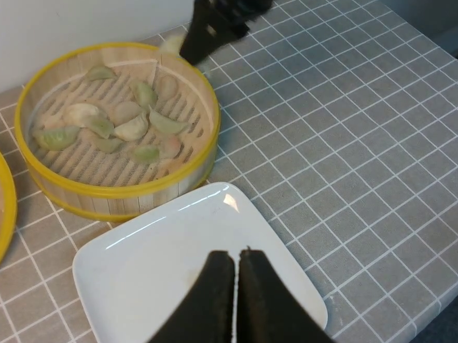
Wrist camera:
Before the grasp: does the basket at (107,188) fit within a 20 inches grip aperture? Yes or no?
Yes.
